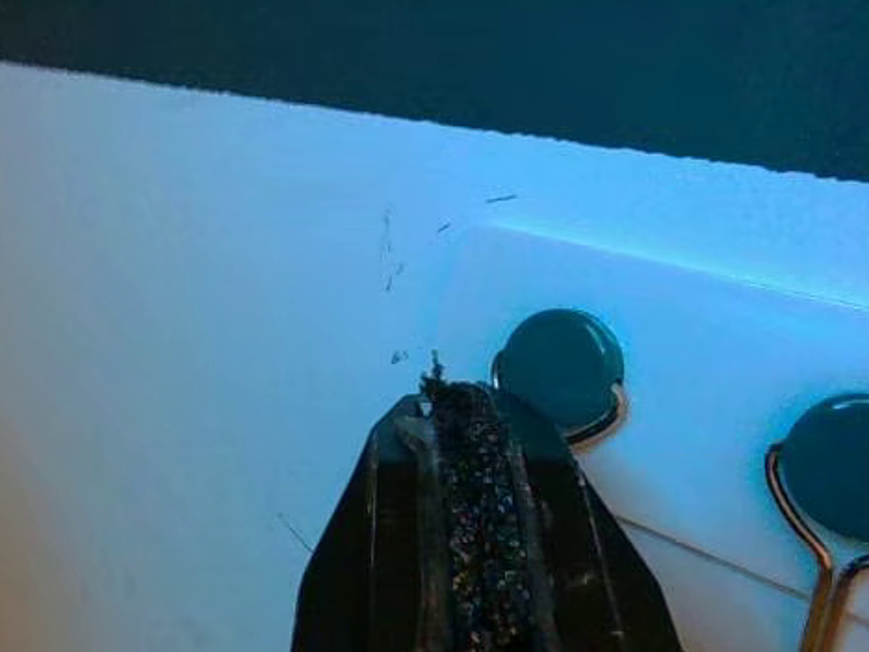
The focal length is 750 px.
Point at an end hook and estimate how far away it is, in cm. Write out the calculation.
Position in the image: (563, 378)
Edge pixels: (515, 329), (620, 409)
Size in pixels = √((620 - 515)² + (409 - 329)²) = 132 px
Real size ≈ 2.0 cm
Distance from the camera = focal length × real size / size in pixels = 750 × 2.0 / 132 = 11.4 cm
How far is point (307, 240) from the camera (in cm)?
15.2
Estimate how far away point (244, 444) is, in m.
0.158
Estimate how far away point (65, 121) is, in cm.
20.3
